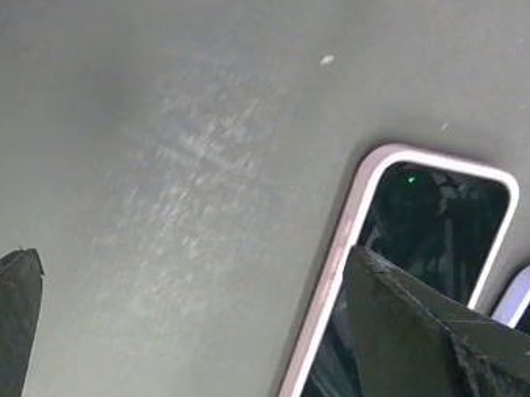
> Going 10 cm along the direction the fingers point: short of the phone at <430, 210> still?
no
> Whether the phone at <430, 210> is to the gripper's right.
yes
